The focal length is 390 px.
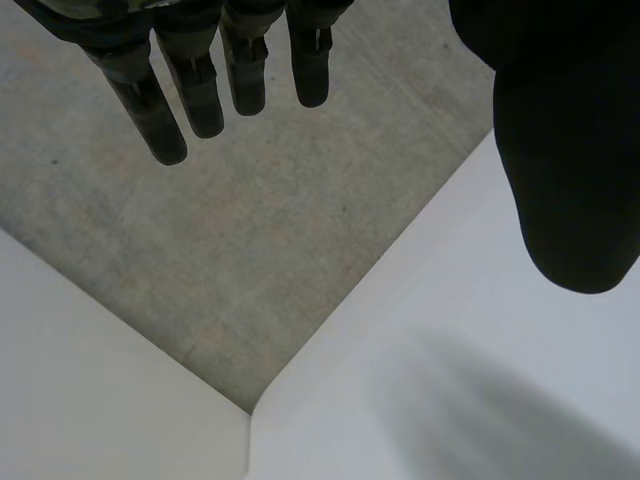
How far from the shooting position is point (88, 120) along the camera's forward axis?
56.9 centimetres

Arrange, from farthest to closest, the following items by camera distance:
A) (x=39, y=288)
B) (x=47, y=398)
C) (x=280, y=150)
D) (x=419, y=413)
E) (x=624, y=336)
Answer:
(x=280, y=150), (x=39, y=288), (x=47, y=398), (x=419, y=413), (x=624, y=336)

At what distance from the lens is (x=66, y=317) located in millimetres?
501

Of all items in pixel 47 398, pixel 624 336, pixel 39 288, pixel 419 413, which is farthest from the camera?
pixel 39 288

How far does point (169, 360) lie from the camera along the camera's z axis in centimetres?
60.0

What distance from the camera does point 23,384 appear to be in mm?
364

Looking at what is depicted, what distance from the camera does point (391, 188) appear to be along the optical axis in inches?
25.54

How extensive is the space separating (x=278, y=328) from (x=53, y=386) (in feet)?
1.065

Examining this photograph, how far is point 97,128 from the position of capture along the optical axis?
0.572 meters

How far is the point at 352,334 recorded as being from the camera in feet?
1.723

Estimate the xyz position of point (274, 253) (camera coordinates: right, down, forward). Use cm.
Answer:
(-7.5, 1.6, 63.1)

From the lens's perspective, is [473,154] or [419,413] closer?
[419,413]

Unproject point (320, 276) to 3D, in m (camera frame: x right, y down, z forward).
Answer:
(-0.001, 0.055, 0.647)

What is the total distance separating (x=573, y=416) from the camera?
0.709 feet

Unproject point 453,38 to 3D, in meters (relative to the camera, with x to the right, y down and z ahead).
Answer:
(0.217, -0.336, 0.638)

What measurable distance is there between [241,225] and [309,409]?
0.965 feet

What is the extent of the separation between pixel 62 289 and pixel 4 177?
7.29 inches

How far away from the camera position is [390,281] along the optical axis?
1.793 ft

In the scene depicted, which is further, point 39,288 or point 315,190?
point 315,190

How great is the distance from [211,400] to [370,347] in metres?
0.285

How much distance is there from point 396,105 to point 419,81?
0.055m

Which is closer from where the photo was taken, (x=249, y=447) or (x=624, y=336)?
(x=624, y=336)

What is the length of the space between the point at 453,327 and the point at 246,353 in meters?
0.393
